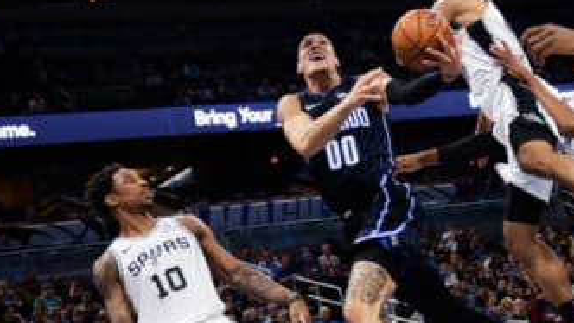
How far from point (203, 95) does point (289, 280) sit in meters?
9.34

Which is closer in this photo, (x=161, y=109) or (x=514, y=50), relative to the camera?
(x=514, y=50)

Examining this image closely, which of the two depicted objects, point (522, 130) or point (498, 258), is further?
point (498, 258)

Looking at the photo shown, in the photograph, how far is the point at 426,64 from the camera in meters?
6.07

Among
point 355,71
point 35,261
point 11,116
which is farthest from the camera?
point 355,71

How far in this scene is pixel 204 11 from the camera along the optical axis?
110 feet

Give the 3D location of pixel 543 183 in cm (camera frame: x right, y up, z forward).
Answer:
(142, -12, 654)

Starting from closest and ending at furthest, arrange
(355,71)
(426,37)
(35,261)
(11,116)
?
(426,37)
(35,261)
(11,116)
(355,71)

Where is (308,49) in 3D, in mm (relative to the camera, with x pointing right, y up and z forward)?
(127, 653, 7013)

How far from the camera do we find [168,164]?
3285 centimetres

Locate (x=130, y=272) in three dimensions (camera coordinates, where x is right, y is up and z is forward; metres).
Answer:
(-0.86, -0.62, 6.79)

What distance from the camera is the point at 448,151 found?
7.14 metres

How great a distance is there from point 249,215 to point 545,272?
18556 mm

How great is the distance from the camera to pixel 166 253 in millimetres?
6828

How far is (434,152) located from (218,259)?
144cm

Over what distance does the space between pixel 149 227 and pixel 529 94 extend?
2348 mm

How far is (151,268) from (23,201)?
25511 millimetres

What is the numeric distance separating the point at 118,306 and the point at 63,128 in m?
20.1

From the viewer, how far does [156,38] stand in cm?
3348

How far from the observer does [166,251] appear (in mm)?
6836

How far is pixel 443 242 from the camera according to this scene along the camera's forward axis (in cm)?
2298

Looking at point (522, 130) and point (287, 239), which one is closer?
point (522, 130)

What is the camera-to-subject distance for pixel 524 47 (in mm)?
4729
